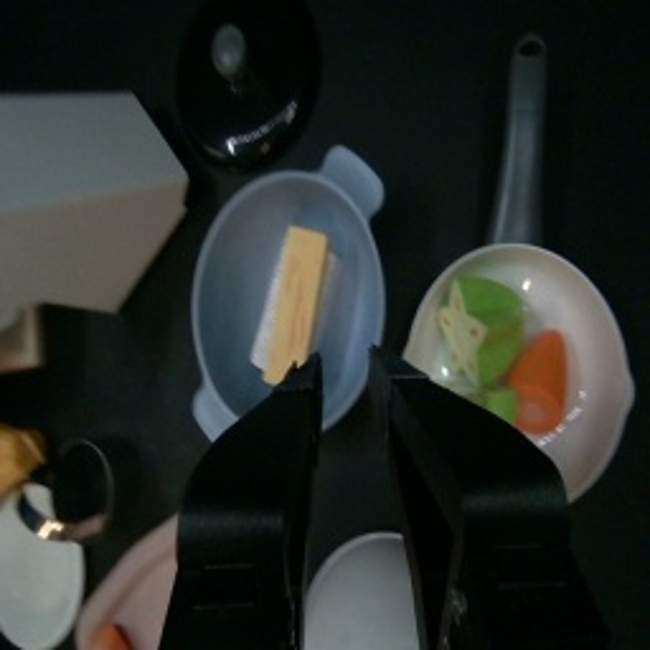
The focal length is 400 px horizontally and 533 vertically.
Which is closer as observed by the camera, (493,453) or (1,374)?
(493,453)

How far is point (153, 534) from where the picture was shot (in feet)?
0.97

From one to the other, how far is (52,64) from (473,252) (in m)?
0.38

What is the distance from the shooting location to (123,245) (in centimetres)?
27.3

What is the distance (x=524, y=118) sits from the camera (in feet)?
0.79

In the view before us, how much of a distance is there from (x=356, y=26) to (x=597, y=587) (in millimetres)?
309

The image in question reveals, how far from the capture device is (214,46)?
279mm

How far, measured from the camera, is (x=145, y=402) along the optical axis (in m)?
0.31

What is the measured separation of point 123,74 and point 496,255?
0.32 metres

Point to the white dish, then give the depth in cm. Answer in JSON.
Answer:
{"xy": [590, 318], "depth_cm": 22.8}

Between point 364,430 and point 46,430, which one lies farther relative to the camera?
point 46,430

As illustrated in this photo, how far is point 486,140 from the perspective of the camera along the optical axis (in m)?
0.26

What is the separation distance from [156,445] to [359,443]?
15.7 cm

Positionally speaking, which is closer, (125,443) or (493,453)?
(493,453)

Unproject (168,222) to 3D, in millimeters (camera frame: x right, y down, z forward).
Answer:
(-117, -56, 295)

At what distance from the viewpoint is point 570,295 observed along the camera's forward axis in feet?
0.76

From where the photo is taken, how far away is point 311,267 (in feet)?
0.78

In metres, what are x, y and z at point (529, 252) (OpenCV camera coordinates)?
(0.116, -0.030, 0.228)
